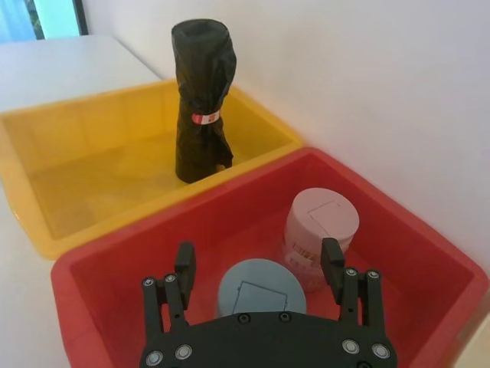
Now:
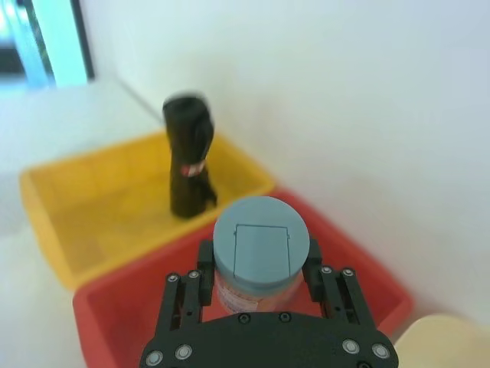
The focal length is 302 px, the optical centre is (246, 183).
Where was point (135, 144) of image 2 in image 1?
[133, 91]
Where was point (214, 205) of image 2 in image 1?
[229, 164]
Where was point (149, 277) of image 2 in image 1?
[152, 245]
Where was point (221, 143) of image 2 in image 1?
[237, 94]
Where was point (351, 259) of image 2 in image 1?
[402, 230]
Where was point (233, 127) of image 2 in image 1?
[252, 76]
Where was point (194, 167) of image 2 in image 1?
[208, 114]
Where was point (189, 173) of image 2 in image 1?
[202, 120]
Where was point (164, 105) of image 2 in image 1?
[174, 28]
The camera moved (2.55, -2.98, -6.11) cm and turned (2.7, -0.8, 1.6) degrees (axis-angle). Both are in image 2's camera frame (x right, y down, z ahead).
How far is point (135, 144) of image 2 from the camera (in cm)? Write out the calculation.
Same point in image 1: (133, 91)
Lens distortion: small
Corrected for the turn = (133, 91) rotated by (-2.7, 0.8, -1.6) degrees = (137, 110)
Disparity in y = 110 - 144 = -34 px
Pixels from centre = 110 - 183 = -73 px
Depth = (focal length × move down - pixels from centre × move ahead) / disparity = (302 × (-2.98) - (-73) × (-6.11)) / (-34) = (-899.96 - 446.03) / (-34) = -1345.99 / (-34) = 39.6 cm
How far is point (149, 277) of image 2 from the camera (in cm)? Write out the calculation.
Same point in image 1: (152, 245)
Lens distortion: small
Corrected for the turn = (152, 245) rotated by (-2.7, 0.8, -1.6) degrees = (158, 262)
Disparity in y = 262 - 277 = -15 px
Pixels from centre = 262 - 183 = 79 px
Depth = (focal length × move down - pixels from centre × move ahead) / disparity = (302 × (-2.98) - 79 × (-6.11)) / (-15) = (-899.96 - (-482.69)) / (-15) = -417.27 / (-15) = 27.8 cm
